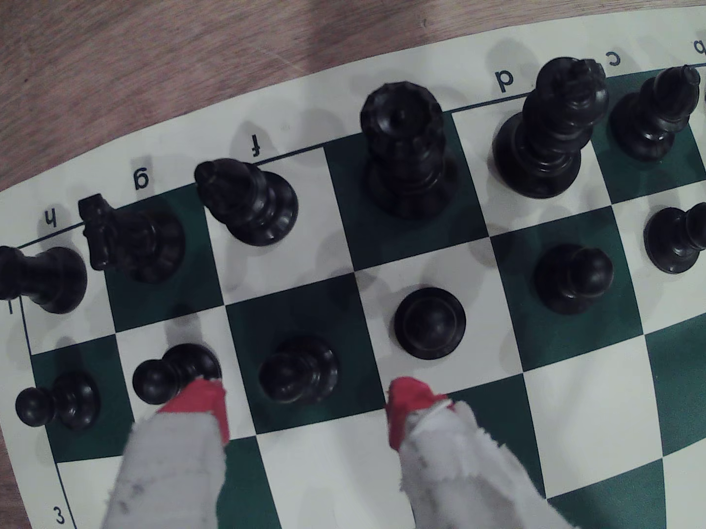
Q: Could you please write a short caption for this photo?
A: A gripper reaches over black chess pieces lined up on a green and white board.
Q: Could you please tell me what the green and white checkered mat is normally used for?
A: It is normally used as a board for playing chess.
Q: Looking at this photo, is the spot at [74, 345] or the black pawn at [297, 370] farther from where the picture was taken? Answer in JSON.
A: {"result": "spot at [74, 345]"}
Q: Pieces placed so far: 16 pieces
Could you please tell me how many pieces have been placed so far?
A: So far, 16 pieces have been placed.
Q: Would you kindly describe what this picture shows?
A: The picture looks down on black chess pieces standing on a green and white board on a wooden surface, with two pale gripper fingers with red tips reaching in from the bottom.
